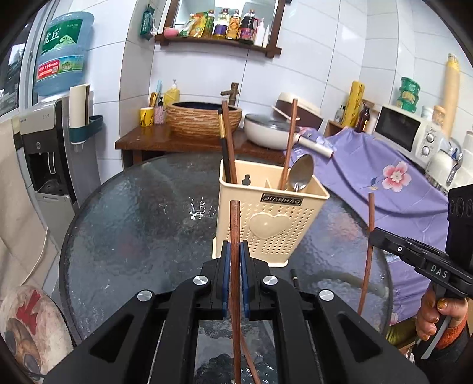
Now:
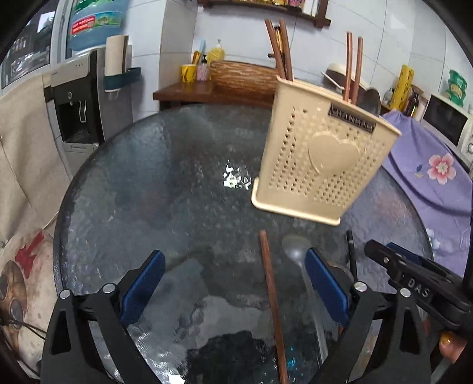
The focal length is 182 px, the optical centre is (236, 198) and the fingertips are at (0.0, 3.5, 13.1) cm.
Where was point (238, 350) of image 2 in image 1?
[221, 367]
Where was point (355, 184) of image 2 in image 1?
[293, 239]
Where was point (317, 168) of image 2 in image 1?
[258, 235]
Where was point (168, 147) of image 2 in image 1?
[136, 203]
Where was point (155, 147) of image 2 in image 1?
[125, 205]
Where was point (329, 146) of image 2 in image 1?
[265, 220]
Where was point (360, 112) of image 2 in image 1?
[288, 194]
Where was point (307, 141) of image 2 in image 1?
[247, 220]
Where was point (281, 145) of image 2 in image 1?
[228, 225]
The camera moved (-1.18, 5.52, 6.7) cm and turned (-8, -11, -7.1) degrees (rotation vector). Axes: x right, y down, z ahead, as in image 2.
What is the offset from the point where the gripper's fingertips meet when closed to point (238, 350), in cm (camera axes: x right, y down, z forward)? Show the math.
Match in image 1: (221, 367)
Lens distortion: too large to triangulate
Depth ≈ 11.4 cm
Right of the camera ≈ 0.2 cm
Down from the camera ≈ 12.8 cm
Offset = (right, down, depth) - fingertips = (0.2, 12.8, 11.4) - (0.0, 3.5, 13.1) = (0.2, 9.3, -1.7) cm
Between the fingers? no
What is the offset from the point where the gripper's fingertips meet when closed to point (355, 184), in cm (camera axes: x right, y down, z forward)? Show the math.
Match in image 1: (293, 239)
Lens distortion: too large to triangulate
Depth ≈ 18.0 cm
Right of the camera ≈ 14.0 cm
Down from the camera ≈ -1.6 cm
Offset = (right, down, depth) - fingertips = (14.0, -1.6, 18.0) - (0.0, 3.5, 13.1) = (14.0, -5.1, 4.9) cm
Between the fingers? no
